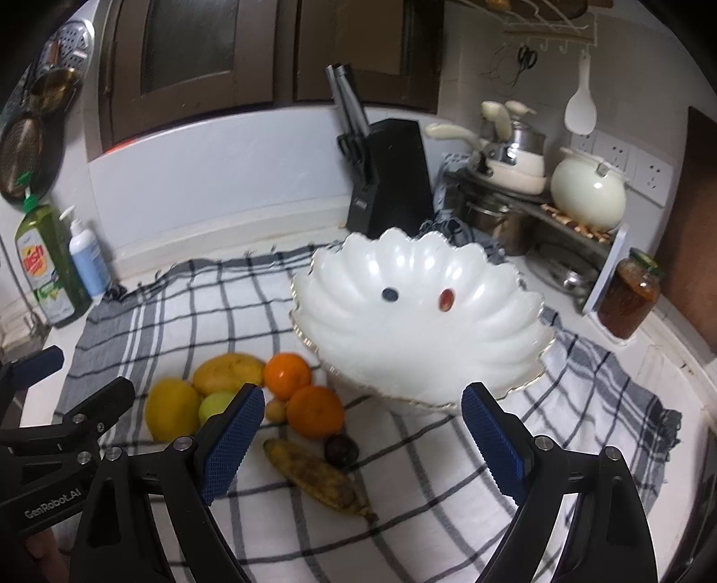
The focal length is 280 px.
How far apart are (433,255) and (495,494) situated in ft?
1.031

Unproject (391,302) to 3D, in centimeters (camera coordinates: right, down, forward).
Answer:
(3.9, -0.8, 36.1)

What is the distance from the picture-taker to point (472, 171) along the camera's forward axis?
19.20 inches

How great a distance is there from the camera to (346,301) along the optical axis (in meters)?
0.345

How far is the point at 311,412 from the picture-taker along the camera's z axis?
206 mm

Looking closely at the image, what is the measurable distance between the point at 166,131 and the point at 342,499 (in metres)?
0.570

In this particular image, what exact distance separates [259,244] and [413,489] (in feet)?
1.539

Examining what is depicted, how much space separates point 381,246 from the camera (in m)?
0.383

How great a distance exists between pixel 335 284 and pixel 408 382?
0.150 meters

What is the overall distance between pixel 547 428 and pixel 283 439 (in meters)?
0.264

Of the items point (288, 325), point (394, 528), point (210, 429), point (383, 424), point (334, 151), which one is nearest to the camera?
point (210, 429)

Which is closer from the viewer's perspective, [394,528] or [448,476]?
[394,528]

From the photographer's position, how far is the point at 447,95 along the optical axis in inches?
19.89

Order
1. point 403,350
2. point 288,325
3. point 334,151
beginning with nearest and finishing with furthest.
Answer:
point 403,350, point 288,325, point 334,151

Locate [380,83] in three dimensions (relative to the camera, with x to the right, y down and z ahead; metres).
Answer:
(0.040, -0.502, 0.464)

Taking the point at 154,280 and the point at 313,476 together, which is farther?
the point at 154,280

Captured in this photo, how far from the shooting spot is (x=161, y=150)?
1.052 feet

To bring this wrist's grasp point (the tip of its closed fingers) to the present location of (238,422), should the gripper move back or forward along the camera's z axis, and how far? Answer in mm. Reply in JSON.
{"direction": "back", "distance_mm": 45}

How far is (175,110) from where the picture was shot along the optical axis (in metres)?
0.311

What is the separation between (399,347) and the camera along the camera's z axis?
306 mm

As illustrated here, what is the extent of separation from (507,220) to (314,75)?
0.482 metres

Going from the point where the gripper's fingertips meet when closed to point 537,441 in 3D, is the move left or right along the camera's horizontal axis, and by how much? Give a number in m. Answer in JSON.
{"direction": "right", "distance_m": 0.054}

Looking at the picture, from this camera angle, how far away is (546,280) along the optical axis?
1.496 ft

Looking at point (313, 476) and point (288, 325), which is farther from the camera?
point (288, 325)

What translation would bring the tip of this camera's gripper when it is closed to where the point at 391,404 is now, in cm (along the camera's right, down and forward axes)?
(2.1, 3.6, 7.1)

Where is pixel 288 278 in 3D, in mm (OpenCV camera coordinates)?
(-110, -45, 402)

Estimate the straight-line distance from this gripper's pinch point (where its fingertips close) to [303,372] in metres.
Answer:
0.123
